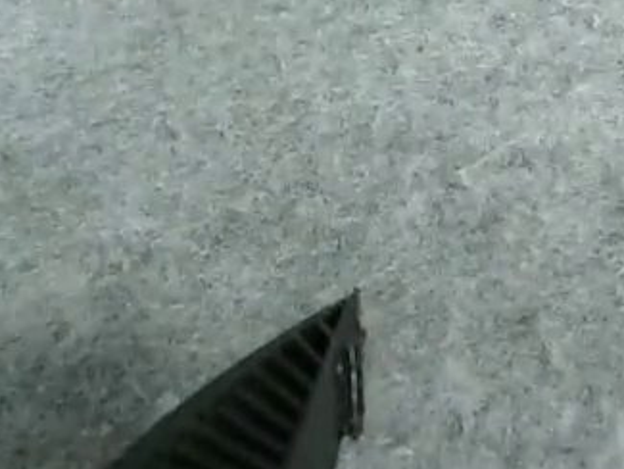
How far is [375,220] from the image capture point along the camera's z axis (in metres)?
0.227

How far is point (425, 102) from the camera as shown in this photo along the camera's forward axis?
0.248 m

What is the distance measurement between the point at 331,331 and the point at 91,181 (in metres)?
0.138

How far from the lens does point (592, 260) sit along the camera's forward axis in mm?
213

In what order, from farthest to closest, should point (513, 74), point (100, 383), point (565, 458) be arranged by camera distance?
1. point (513, 74)
2. point (100, 383)
3. point (565, 458)

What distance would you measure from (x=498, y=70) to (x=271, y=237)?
0.086 metres

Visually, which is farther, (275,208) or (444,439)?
(275,208)

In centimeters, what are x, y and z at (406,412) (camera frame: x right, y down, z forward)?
(2.1, 4.0, 19.8)

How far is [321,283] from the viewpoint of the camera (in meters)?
0.219

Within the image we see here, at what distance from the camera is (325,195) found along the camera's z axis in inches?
9.20

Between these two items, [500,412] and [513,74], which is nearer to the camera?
[500,412]

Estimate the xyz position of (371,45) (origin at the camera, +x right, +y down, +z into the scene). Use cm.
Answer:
(1.8, -5.8, 26.3)

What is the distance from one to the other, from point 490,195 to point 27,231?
122 millimetres

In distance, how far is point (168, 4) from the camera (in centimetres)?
28.1

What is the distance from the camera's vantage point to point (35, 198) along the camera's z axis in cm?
24.4

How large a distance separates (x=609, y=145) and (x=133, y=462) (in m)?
0.176

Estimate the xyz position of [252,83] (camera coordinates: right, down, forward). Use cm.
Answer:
(-1.8, -4.5, 25.9)

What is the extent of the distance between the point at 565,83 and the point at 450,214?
58 mm

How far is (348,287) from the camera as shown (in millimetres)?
218

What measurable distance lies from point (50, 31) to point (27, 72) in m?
0.017

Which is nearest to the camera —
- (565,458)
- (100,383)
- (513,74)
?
(565,458)

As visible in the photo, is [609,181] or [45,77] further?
[45,77]

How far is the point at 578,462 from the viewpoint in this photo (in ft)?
0.615
